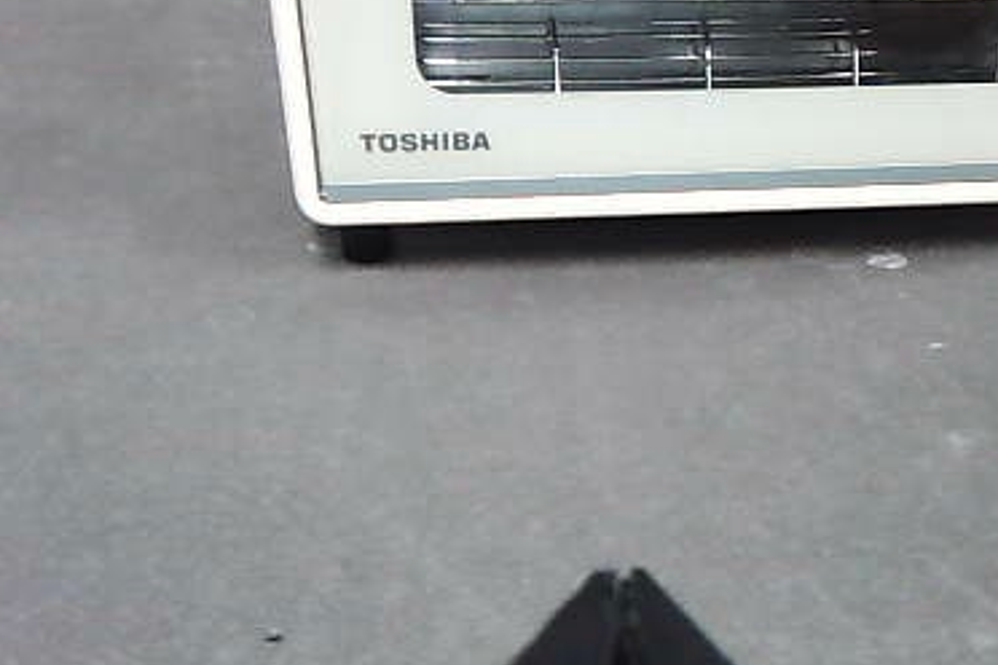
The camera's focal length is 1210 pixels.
[request] The oven at (894, 14) closer than 700 millimeters to the fingertips?
(A) No
(B) Yes
[reply] (B)
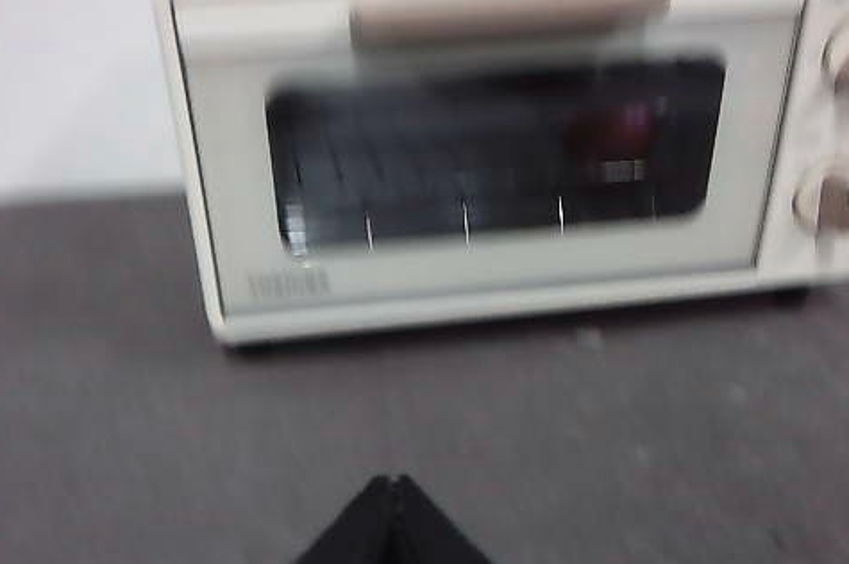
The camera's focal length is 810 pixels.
[request] The handle at (386, 18) closer than 130 millimeters to the fingertips?
(A) Yes
(B) No
[reply] (B)
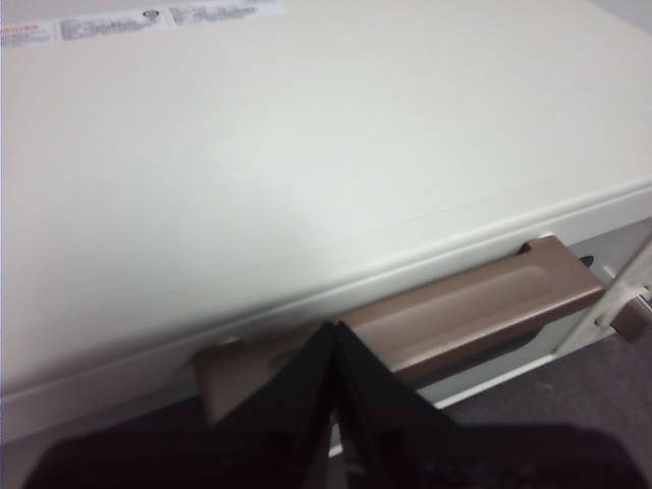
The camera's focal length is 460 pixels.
[request] The handle at (442, 323) closer than 49 millimeters to the fingertips?
(A) Yes
(B) No
[reply] (A)
